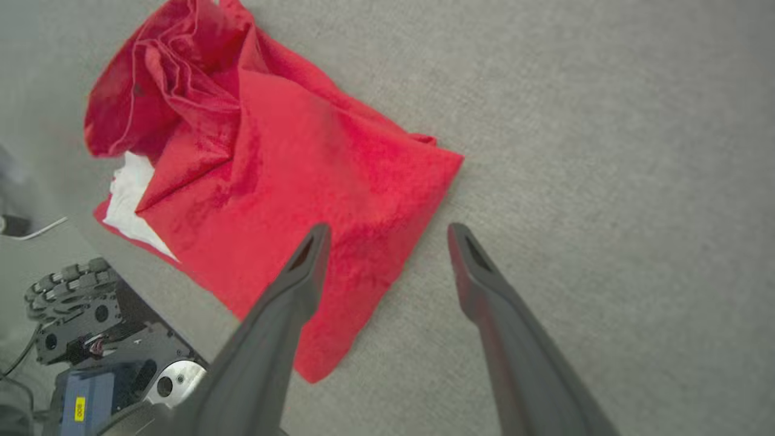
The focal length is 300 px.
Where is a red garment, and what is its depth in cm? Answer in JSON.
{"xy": [290, 164], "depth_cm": 15.6}
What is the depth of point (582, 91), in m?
0.175
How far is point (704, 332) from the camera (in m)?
0.147
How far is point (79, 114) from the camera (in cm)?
23.6
